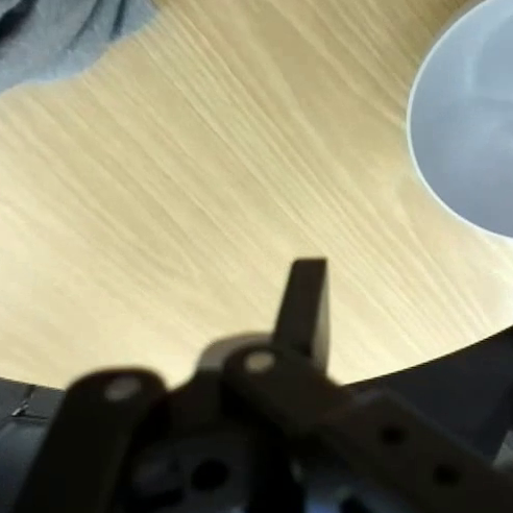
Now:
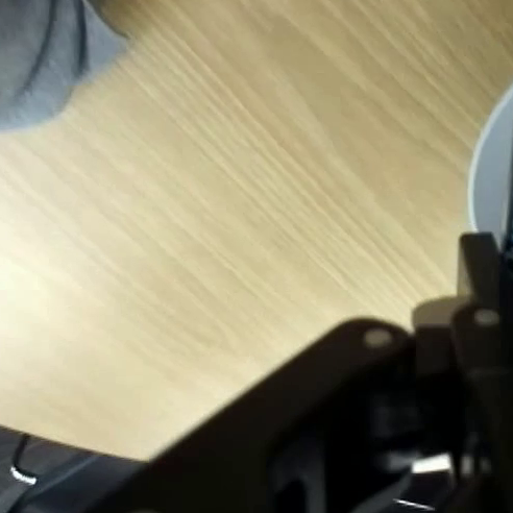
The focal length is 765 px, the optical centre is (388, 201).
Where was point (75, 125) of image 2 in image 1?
[86, 83]
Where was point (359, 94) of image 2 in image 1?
[321, 63]
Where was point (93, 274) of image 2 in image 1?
[78, 215]
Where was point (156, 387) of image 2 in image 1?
[119, 319]
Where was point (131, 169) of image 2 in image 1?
[129, 121]
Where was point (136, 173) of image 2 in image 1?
[132, 124]
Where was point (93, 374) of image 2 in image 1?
[61, 310]
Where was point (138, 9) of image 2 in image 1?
out of view
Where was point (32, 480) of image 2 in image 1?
out of view
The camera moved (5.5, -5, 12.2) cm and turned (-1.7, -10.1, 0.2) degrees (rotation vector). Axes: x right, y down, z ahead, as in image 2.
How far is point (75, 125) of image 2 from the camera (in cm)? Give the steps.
Same point in image 1: (86, 83)
Lens distortion: small
Corrected for the turn = (86, 83) rotated by (1.7, 10.1, -0.2) degrees = (232, 67)
Parallax in x = 232 - 75 = 157 px
Pixels from centre = 232 - 388 = -156 px
Depth = (focal length * move right - pixels from centre * move ahead) / parallax = (765 * 5.5 - (-156) * 12.2) / 157 = (4207.5 - (-1903.2)) / 157 = 6110.7 / 157 = 38.9 cm
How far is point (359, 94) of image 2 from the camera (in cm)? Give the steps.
Same point in image 1: (321, 63)
Lens distortion: small
Corrected for the turn = (321, 63) rotated by (1.7, 10.1, -0.2) degrees = (456, 39)
Parallax in x = 456 - 359 = 97 px
Pixels from centre = 456 - 388 = 68 px
Depth = (focal length * move right - pixels from centre * move ahead) / parallax = (765 * 5.5 - 68 * 12.2) / 97 = (4207.5 - 829.6) / 97 = 3377.9 / 97 = 34.8 cm
